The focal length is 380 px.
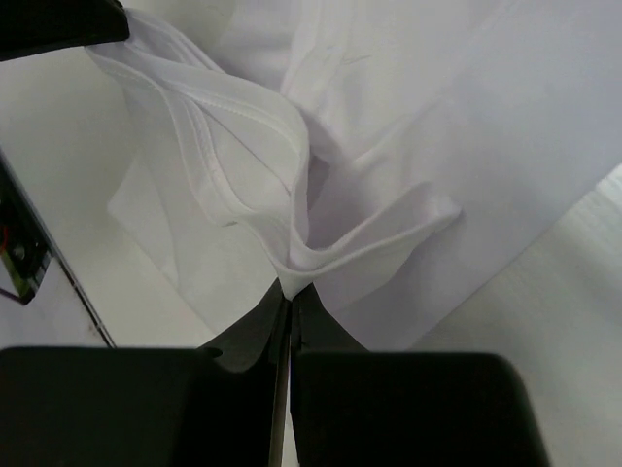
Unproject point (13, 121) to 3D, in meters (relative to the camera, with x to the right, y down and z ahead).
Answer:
(-0.336, -0.133, 0.424)

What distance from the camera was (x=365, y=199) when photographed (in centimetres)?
21.5

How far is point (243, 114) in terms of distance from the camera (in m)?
0.19

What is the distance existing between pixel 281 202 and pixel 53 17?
12.5cm

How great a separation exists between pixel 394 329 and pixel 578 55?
15.9cm

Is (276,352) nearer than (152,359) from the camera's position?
No

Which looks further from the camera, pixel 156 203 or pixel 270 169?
pixel 156 203

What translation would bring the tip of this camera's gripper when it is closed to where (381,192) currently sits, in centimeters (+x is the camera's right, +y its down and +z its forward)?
(4.5, -4.3, 6.2)

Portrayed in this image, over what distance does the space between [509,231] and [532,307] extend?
0.04 metres

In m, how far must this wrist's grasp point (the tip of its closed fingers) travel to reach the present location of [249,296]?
0.14

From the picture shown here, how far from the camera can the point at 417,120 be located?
0.20 m

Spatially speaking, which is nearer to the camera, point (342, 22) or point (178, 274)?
point (342, 22)

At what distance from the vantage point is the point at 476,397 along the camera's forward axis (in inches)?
1.23

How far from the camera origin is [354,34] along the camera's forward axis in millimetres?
208

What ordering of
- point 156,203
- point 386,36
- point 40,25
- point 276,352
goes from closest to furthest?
1. point 276,352
2. point 40,25
3. point 386,36
4. point 156,203

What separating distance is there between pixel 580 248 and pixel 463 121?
0.08m

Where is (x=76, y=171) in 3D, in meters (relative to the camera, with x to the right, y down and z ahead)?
(-0.232, -0.067, 0.372)

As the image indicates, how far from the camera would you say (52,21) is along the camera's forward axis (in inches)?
6.31

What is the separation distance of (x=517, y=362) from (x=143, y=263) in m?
0.30

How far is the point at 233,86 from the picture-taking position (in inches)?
7.14

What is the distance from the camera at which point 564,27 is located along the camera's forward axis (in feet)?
0.53

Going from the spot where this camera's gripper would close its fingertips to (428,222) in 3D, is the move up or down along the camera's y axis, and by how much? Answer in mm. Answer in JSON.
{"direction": "up", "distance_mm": 25}

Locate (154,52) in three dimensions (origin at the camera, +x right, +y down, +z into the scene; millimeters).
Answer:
(-77, -92, 186)

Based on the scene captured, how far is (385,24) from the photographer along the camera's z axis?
0.20 m

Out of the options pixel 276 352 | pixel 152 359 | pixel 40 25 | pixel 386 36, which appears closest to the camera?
pixel 152 359

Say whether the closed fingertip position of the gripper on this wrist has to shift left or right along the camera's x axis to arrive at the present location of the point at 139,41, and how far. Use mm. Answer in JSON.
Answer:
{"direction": "left", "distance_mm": 78}

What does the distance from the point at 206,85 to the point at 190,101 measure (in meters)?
0.02
